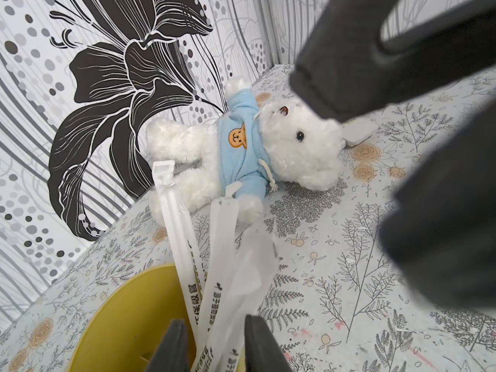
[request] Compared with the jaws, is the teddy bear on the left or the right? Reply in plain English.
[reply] For the teddy bear, it's right.
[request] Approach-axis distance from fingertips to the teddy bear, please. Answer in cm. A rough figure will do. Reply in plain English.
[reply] I'd say 29 centimetres.
